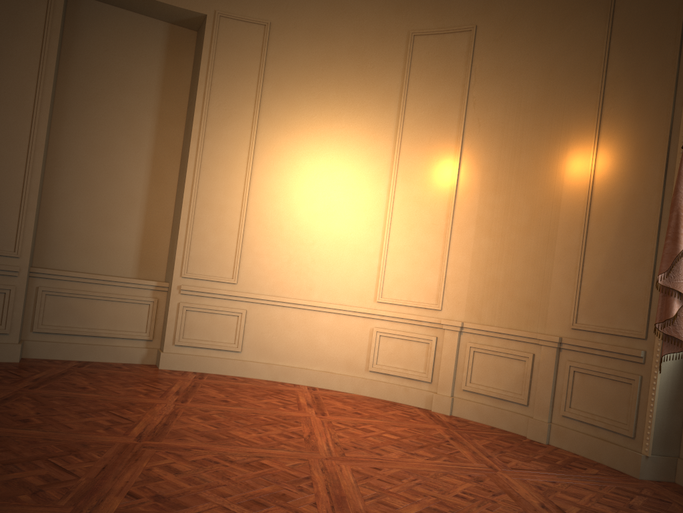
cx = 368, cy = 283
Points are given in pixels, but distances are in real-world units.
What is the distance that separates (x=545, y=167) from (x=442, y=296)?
1.52 meters

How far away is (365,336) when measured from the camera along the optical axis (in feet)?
20.0

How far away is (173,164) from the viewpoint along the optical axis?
6.61 metres

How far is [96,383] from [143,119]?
299 centimetres

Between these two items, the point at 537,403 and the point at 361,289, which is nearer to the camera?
the point at 537,403

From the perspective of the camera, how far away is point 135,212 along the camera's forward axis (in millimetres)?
6458

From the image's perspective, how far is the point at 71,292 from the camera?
19.5 ft

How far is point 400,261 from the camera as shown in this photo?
602 centimetres

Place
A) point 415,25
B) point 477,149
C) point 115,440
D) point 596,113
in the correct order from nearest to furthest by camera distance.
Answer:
point 115,440 → point 596,113 → point 477,149 → point 415,25

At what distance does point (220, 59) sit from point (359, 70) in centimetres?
147

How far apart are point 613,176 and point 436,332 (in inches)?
84.4

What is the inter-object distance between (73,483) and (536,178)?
13.9 feet

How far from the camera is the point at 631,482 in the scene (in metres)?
4.01

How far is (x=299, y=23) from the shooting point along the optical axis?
634 cm

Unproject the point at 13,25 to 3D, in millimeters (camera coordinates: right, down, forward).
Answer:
(-3193, -2317, 5317)

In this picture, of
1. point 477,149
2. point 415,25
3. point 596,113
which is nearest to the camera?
point 596,113

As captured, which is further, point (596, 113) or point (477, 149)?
point (477, 149)

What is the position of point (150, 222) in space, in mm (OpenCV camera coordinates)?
(-2412, -681, 6532)

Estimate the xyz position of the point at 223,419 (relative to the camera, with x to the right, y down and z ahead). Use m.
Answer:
(-1.06, 0.99, 4.32)

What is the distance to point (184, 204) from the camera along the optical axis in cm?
617

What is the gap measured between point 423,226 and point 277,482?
11.2 feet

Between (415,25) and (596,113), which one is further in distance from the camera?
(415,25)

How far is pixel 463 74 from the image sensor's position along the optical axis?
5.84 m
